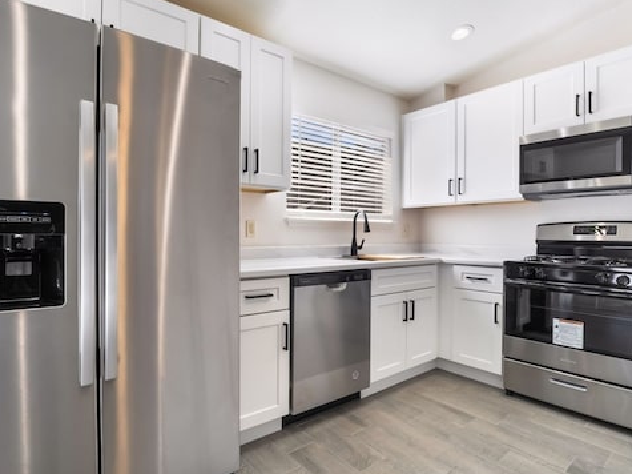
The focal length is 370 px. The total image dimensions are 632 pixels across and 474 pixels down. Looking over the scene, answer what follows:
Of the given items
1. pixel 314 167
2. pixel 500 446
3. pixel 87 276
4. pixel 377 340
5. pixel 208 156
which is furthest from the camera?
pixel 314 167

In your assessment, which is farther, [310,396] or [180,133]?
[310,396]

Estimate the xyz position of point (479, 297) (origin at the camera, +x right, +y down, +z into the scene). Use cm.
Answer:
(125, 46, 283)

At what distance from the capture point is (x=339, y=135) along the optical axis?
3.24 m

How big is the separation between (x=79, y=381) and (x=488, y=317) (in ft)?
8.48

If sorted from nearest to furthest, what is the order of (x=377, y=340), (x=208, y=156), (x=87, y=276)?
(x=87, y=276) → (x=208, y=156) → (x=377, y=340)

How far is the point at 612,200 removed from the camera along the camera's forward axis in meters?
2.67

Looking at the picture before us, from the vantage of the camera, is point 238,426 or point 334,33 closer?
point 238,426

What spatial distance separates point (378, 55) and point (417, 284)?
6.10ft

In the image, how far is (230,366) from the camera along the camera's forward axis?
163cm

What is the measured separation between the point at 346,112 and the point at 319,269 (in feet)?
5.57

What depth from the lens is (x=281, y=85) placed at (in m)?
2.43

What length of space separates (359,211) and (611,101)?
1.89 metres

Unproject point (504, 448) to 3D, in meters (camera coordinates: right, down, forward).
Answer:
(1.01, 1.13, 1.99)

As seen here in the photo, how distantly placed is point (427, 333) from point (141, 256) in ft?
7.59

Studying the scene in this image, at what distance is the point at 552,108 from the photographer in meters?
2.67

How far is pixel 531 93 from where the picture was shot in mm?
2768

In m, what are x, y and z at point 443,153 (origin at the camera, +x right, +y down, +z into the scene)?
(1.14, -0.74, 3.32)

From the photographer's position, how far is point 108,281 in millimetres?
1295

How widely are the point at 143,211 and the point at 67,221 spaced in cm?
24

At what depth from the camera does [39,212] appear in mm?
1196

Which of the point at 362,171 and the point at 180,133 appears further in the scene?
the point at 362,171

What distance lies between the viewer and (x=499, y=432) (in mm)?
2154
